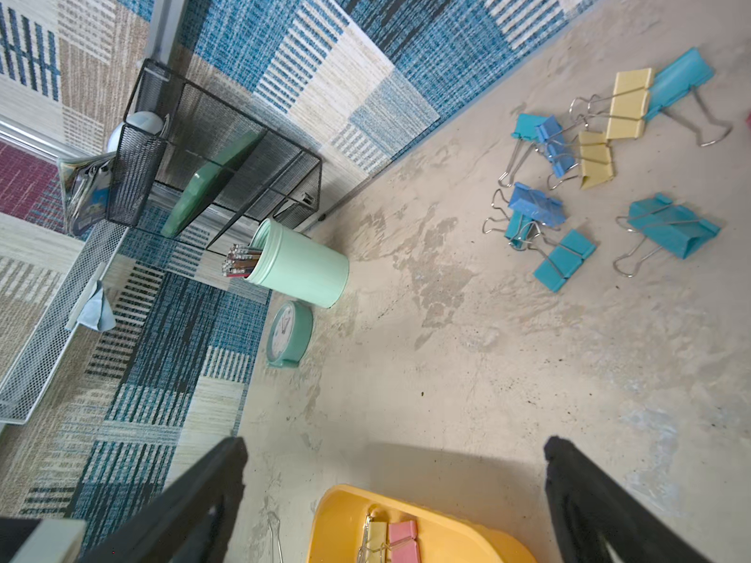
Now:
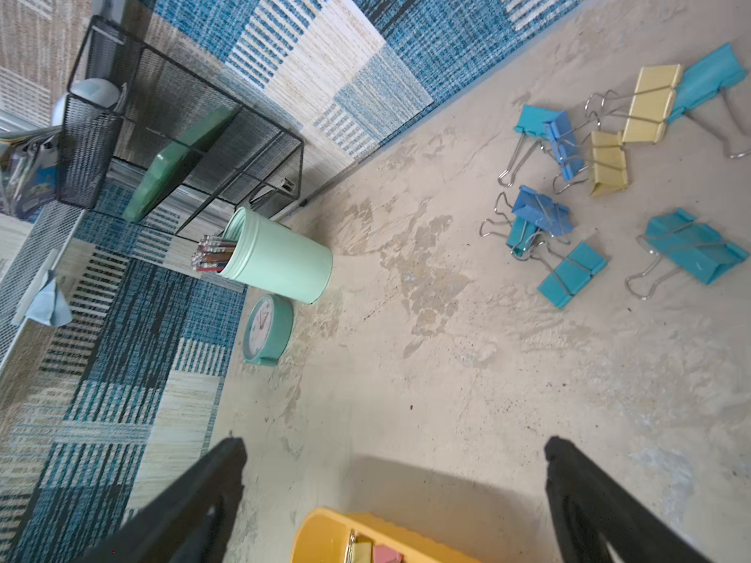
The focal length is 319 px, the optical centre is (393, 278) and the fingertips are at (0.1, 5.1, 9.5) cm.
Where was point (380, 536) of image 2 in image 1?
[395, 506]
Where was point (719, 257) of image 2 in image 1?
[691, 232]
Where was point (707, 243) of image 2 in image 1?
[681, 221]
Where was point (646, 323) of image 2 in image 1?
[632, 298]
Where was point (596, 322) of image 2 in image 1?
[588, 301]
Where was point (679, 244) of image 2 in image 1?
[655, 223]
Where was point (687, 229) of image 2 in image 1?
[665, 210]
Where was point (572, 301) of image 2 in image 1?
[566, 284]
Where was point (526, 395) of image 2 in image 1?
[527, 373]
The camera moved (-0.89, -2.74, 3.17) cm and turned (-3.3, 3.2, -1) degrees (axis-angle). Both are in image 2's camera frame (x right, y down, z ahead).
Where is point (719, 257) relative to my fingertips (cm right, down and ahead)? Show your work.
Match in image 1: (691, 232)
Lens distortion: small
With the camera's turn undone = (691, 232) rotated by (3.3, -3.2, 1) degrees = (663, 221)
Parallax in x = 663 - 719 = -56 px
Pixels from centre = 663 - 393 = 270 px
Depth = (focal length * move right - pixels from centre * move ahead) / parallax = (319 * (-0.89) - 270 * 3.17) / (-56) = (-283.91 - 855.9) / (-56) = -1139.81 / (-56) = 20.4 cm
Right of the camera = (x - centre x) * depth / focal length = (719 - 393) * 20.4 / 319 = 20.8 cm
Down from the camera = (y - centre y) * depth / focal length = (257 - 278) * 20.4 / 319 = -1.3 cm
Offset = (right, down, depth) - fingertips = (20.8, -1.3, 20.4) - (0.1, 5.1, 9.5) = (20.7, -6.4, 10.9) cm
Between the fingers? no
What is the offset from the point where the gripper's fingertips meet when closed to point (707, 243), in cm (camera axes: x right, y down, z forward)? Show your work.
Match in image 1: (681, 221)
Lens distortion: small
With the camera's turn undone = (681, 221) rotated by (3.3, -3.2, 1) degrees = (654, 210)
Parallax in x = 654 - 707 = -53 px
Pixels from centre = 654 - 393 = 261 px
Depth = (focal length * move right - pixels from centre * move ahead) / parallax = (319 * (-0.89) - 261 * 3.17) / (-53) = (-283.91 - 827.37) / (-53) = -1111.28 / (-53) = 21.0 cm
Right of the camera ≈ 20.7 cm
Down from the camera ≈ -2.1 cm
Offset = (right, down, depth) - fingertips = (20.7, -2.1, 21.0) - (0.1, 5.1, 9.5) = (20.6, -7.2, 11.5) cm
Between the fingers? no
